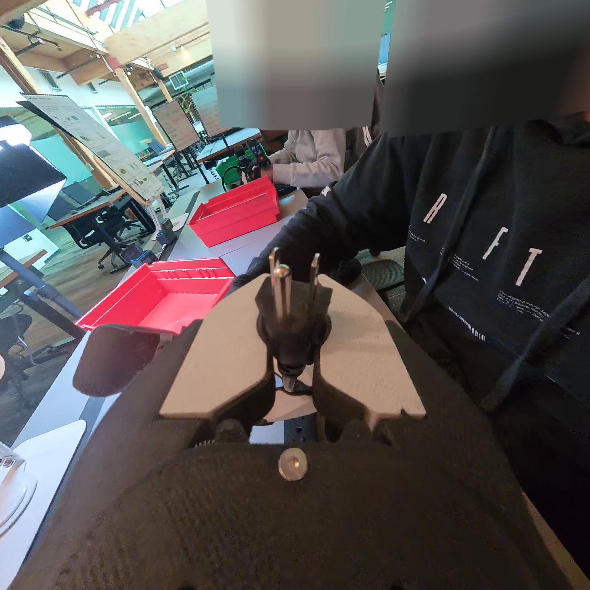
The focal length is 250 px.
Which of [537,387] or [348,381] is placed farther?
[537,387]

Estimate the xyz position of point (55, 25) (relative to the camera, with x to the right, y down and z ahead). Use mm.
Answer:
(-4114, -4627, 4257)

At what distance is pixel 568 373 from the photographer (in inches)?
7.42

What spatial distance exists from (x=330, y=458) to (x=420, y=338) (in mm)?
343

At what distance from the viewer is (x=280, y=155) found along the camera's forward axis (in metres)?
1.19

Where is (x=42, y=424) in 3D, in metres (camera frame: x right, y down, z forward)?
(-0.504, 0.258, 0.494)

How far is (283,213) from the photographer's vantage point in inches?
34.10

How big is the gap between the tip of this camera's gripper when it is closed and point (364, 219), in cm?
29.9

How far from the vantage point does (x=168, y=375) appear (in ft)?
0.24

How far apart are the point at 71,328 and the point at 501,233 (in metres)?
2.89

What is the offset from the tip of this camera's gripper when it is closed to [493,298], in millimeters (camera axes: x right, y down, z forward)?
(189, 12, 90)

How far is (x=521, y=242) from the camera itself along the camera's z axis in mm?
205

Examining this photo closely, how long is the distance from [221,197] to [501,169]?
907 millimetres

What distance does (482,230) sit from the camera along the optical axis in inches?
9.44

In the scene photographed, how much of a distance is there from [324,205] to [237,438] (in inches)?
16.29

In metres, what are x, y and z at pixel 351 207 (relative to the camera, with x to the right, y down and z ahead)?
(0.092, -0.141, 0.400)

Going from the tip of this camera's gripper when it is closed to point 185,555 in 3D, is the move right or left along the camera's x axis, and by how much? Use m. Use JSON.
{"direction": "left", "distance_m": 0.017}

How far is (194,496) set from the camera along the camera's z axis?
1.78 inches

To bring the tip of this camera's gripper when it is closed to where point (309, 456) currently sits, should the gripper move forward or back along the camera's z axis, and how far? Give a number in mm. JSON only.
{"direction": "back", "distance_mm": 93}

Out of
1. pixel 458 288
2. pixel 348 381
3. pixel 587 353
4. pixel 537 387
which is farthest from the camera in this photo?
pixel 458 288

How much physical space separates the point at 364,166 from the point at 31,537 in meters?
0.69

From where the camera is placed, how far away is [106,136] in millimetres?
1064

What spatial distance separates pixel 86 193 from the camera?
12.819 feet

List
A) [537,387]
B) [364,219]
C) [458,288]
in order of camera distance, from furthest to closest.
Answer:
[364,219]
[458,288]
[537,387]

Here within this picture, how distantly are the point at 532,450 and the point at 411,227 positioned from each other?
267mm

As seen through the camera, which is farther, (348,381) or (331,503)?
(348,381)

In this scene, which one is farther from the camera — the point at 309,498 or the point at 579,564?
the point at 579,564
